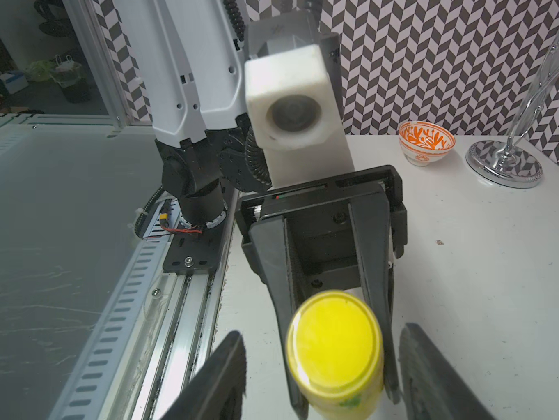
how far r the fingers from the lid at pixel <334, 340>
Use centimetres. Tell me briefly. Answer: Distance from the claw tips to the lid at pixel <334, 340> is estimated at 0.9 centimetres.
